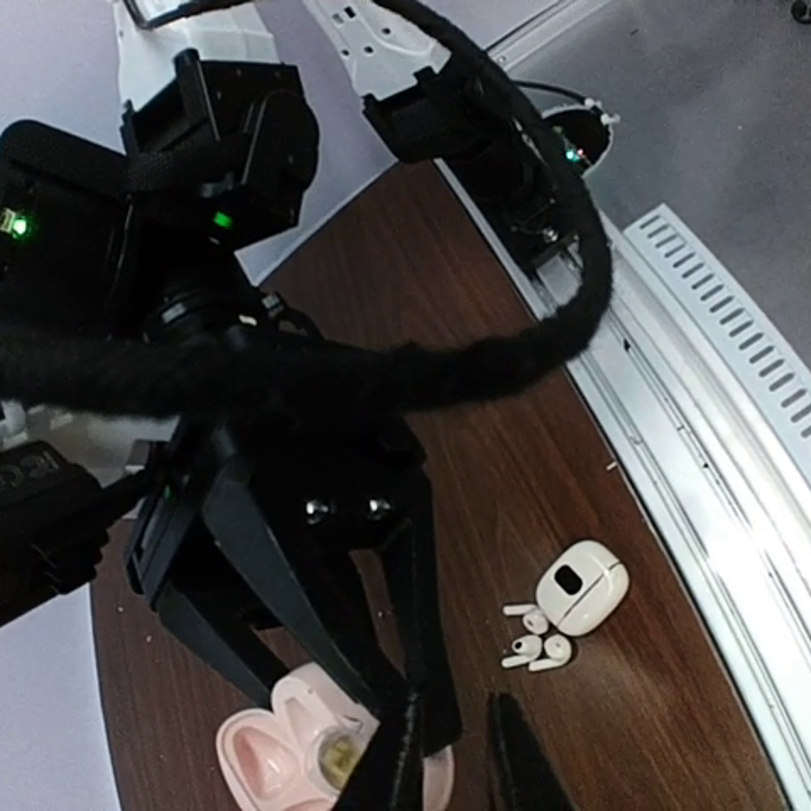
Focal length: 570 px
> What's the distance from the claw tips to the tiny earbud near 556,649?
Distance is 24.8 centimeters.
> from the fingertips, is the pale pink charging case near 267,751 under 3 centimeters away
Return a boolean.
False
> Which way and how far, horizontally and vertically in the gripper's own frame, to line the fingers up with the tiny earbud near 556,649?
Aligning the claw with the tiny earbud near 556,649 in the tool frame takes 6.2 centimeters to the right and 16.8 centimeters down.
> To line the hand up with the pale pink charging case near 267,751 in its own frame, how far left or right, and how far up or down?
Move 4.4 centimeters to the left and 3.2 centimeters down.
